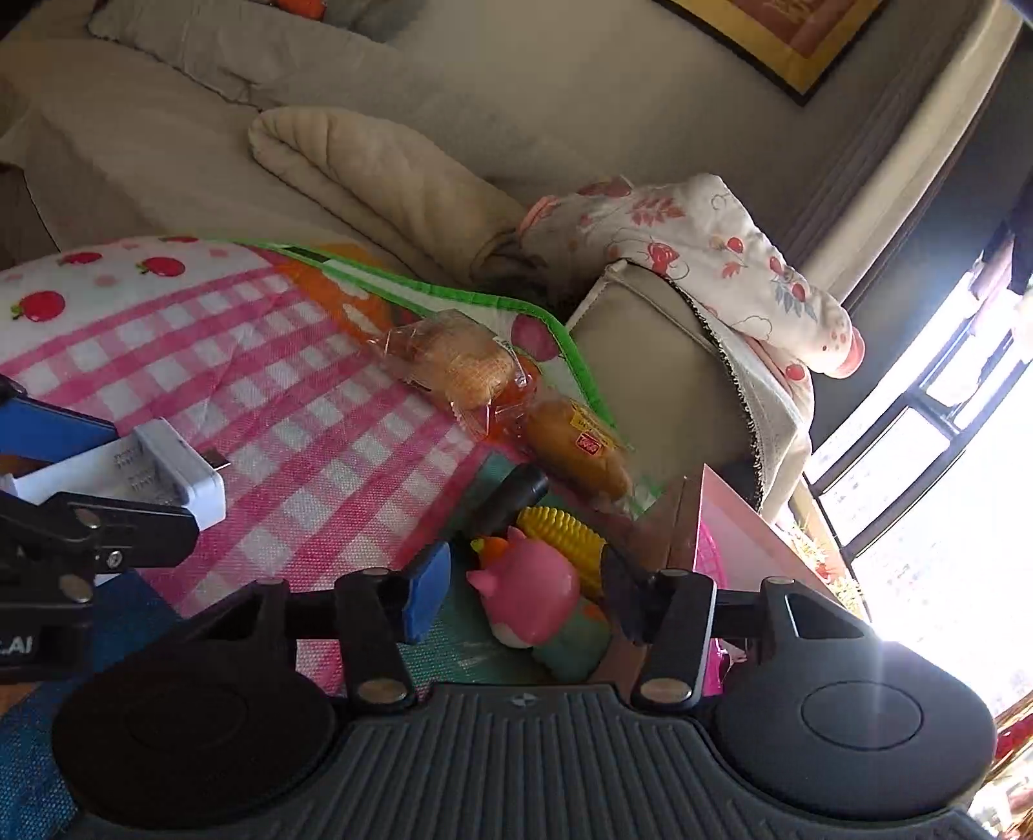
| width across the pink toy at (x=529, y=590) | 41mm |
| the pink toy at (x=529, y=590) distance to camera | 181mm |
